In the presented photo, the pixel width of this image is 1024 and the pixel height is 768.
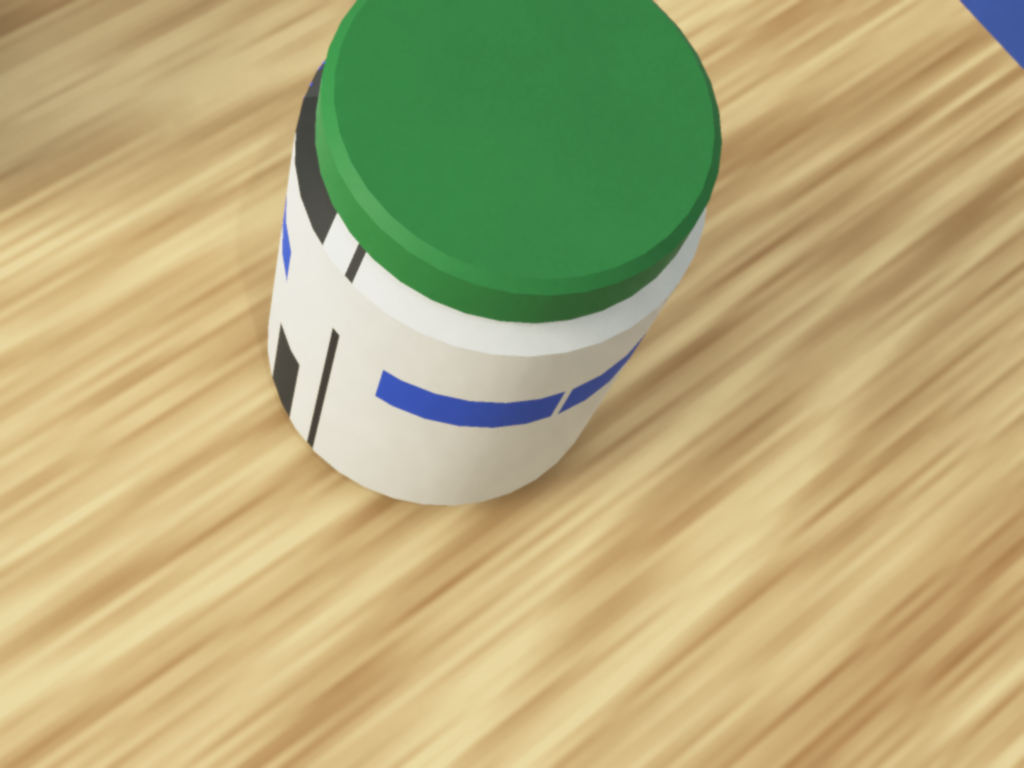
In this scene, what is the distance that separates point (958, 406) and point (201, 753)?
0.645ft

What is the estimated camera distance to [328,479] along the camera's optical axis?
0.357 m

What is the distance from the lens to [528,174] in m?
0.270

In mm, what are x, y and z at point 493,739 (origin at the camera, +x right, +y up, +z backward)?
(-4, -75, -342)

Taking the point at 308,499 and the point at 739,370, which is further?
the point at 739,370

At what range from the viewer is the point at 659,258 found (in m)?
0.271

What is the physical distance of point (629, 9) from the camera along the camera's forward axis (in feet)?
0.943

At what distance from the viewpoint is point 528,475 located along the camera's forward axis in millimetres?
352

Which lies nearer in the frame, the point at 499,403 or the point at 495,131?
the point at 495,131

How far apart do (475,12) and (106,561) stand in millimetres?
142

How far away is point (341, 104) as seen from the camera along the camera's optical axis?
0.269 meters

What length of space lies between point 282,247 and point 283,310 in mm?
16

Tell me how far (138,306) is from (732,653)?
153 mm

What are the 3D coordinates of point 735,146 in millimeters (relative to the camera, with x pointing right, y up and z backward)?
(57, 60, -412)

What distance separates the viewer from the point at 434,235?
0.263m

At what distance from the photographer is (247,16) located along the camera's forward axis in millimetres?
399

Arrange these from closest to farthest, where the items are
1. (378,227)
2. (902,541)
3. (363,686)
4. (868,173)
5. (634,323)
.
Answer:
(378,227) → (634,323) → (363,686) → (902,541) → (868,173)

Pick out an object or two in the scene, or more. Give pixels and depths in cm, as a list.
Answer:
- jar (483, 232): 26.5 cm
